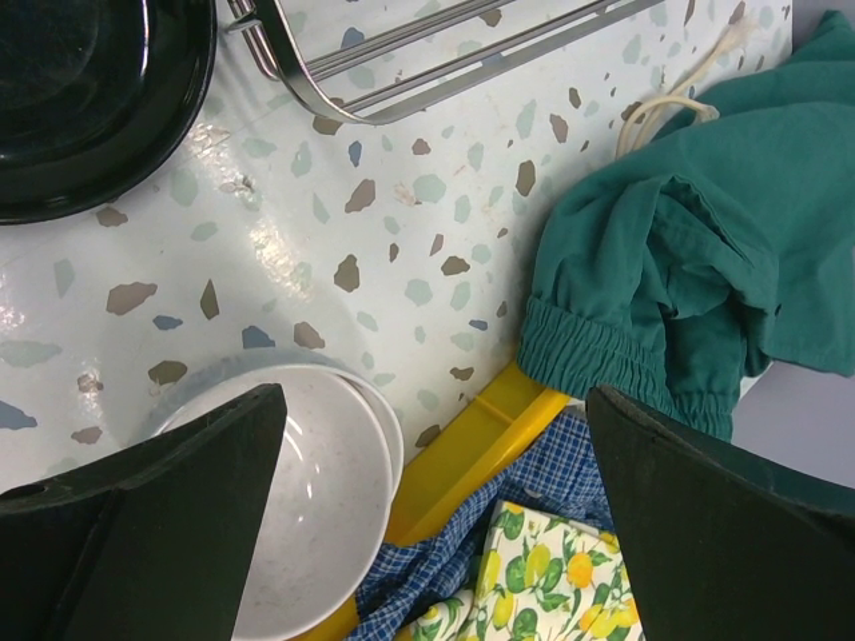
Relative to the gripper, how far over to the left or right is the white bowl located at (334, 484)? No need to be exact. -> 51 mm left
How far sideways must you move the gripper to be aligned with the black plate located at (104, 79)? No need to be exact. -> 119 mm left
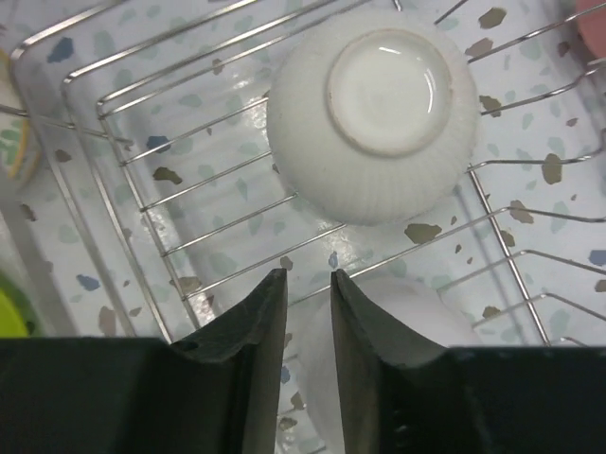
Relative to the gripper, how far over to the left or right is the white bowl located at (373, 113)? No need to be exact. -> 28 mm right
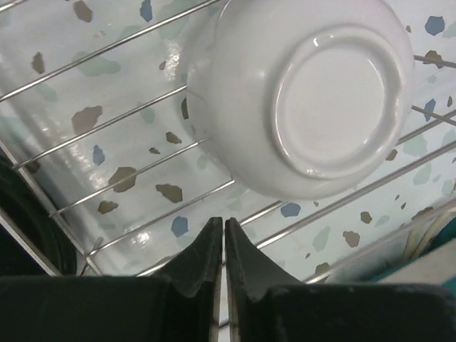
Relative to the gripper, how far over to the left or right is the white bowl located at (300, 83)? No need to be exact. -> 30 mm right
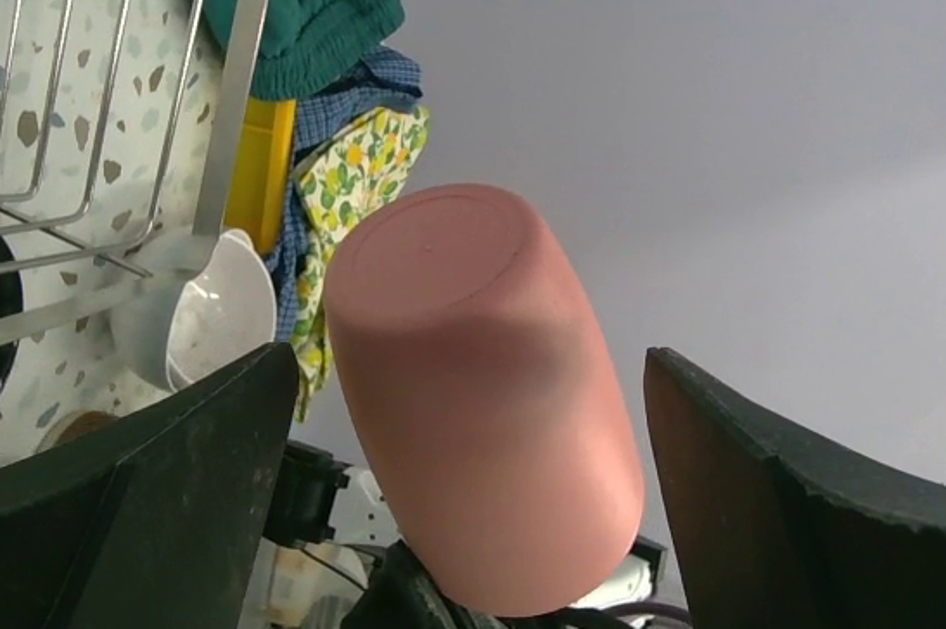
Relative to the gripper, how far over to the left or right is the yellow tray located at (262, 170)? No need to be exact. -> 184 mm left
